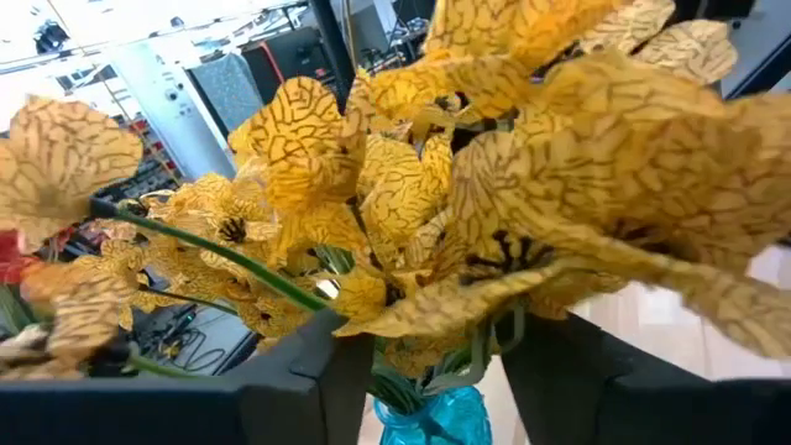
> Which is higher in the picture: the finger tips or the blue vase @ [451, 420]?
The finger tips
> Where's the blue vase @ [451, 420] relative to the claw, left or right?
Right
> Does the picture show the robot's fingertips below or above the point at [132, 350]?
Above
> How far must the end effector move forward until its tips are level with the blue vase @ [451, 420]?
Roughly 3.7 inches
